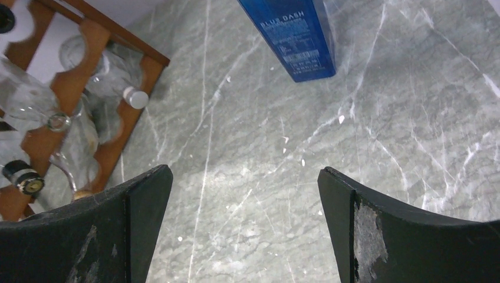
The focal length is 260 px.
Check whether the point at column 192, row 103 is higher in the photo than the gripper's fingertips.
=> yes
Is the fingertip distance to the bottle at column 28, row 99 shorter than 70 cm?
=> yes
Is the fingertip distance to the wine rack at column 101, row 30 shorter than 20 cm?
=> no
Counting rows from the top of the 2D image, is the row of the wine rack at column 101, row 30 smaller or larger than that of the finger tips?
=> smaller
